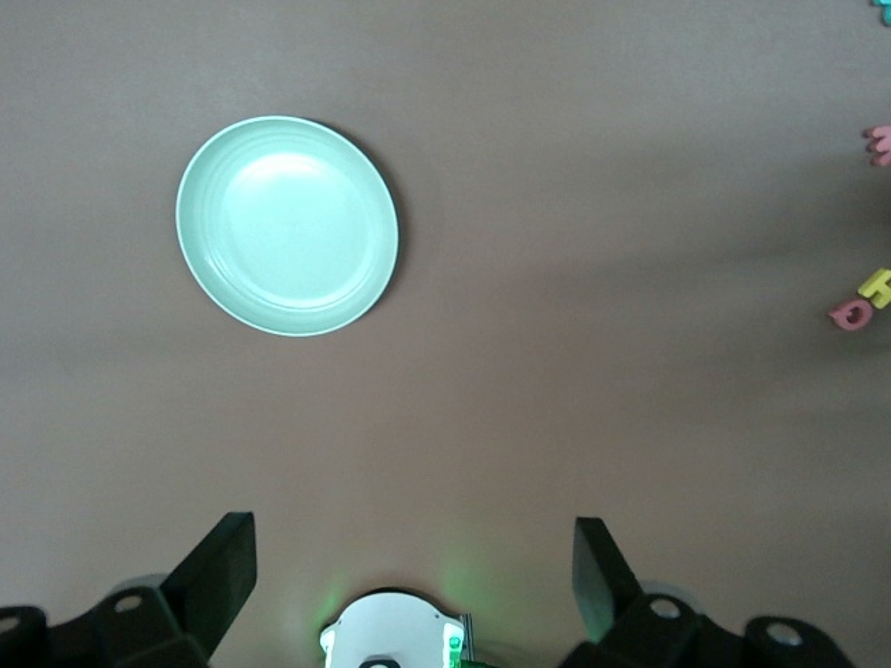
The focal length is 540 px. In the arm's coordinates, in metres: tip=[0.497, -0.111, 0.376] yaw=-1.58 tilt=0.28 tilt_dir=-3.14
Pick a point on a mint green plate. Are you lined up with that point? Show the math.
Mint green plate: at (286, 212)
Spot straight below the gripper: (436, 263)
Offset right in the image ~ -0.138 m
Offset up in the image ~ 0.053 m
Image right, in the arm's axes = (cos(yaw), sin(yaw)) = (cos(-1.58), sin(-1.58)) = (-0.009, -1.000)
Image up, in the arm's axes = (-sin(yaw), cos(yaw)) = (1.000, -0.009)
Move = offset right * image right + offset up * image up = -0.138 * (-0.009, -1.000) + 0.053 * (1.000, -0.009) = (0.054, 0.138) m
New position = tip + move = (0.497, -0.111) + (0.054, 0.138) = (0.551, 0.027) m
Length of the move = sqrt(0.054**2 + 0.138**2) = 0.148 m
Lined up (within 0.02 m)? 0.148 >= 0.02, so no
